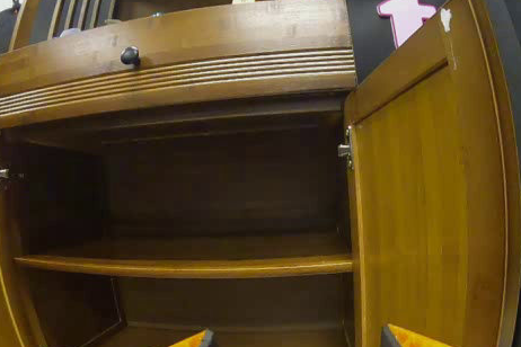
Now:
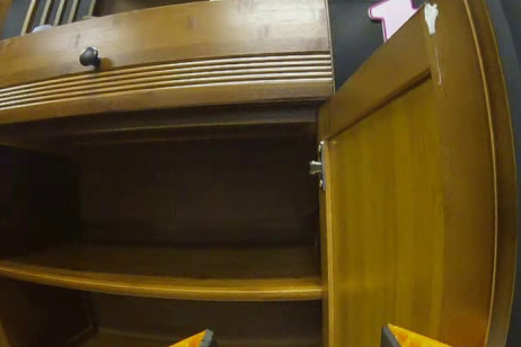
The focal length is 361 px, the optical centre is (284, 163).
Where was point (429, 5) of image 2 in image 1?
[443, 10]
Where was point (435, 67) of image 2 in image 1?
[452, 61]
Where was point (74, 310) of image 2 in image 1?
[106, 303]
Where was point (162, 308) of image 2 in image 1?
[192, 298]
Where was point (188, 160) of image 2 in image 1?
[214, 154]
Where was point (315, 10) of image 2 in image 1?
[335, 10]
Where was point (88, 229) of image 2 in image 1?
[117, 224]
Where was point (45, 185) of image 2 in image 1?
[76, 182]
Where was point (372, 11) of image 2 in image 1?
[381, 8]
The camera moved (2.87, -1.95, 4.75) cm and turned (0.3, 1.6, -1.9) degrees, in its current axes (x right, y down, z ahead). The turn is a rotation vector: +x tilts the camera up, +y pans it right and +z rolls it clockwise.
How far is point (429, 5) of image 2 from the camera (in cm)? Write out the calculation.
Same point in image 1: (443, 10)
Lens distortion: too large to triangulate
Depth by eye ~ 14.1 cm
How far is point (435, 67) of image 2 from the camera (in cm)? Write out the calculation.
Same point in image 1: (452, 61)
Lens distortion: too large to triangulate
Depth by eye ~ 14.4 cm
